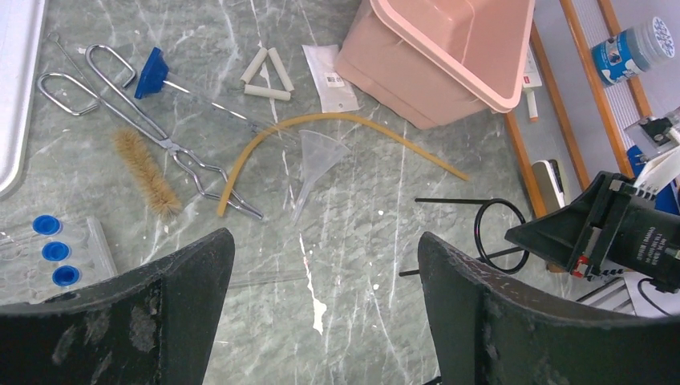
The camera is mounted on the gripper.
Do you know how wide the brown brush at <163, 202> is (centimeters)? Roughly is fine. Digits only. 2
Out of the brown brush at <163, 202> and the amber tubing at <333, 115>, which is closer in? brown brush
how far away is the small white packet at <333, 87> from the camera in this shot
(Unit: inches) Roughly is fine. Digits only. 18
